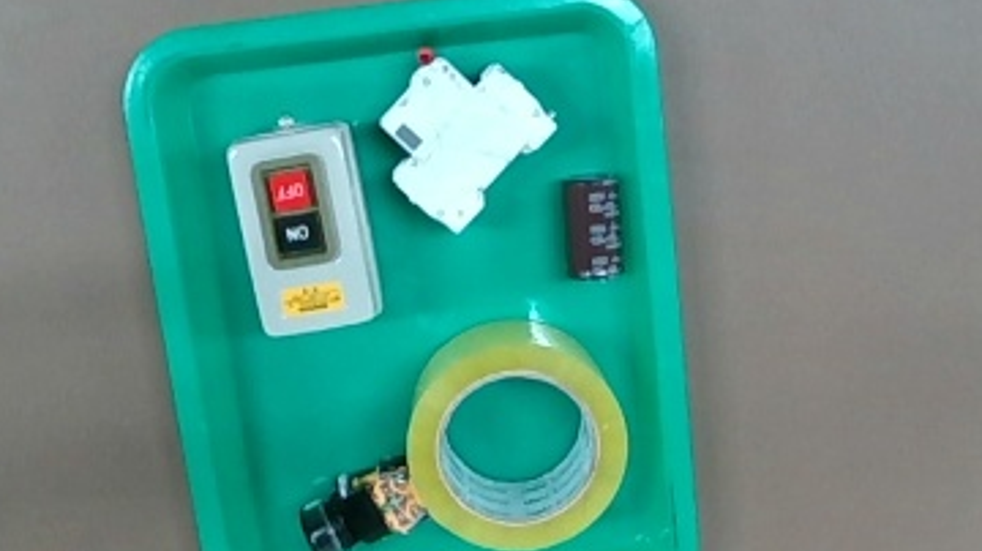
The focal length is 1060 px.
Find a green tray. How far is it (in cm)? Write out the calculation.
Pixel: (203, 115)
Edge pixels: (164, 346), (676, 287)
Apparent span = √((676 − 164)² + (346 − 287)²) = 515 px
Actual span ≈ 26.4 cm
Depth = focal length × actual span / apparent span = 1060 × 26.4 / 515 = 54.3 cm
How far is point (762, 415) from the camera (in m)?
0.580
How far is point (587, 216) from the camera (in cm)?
53.4
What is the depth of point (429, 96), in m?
0.516
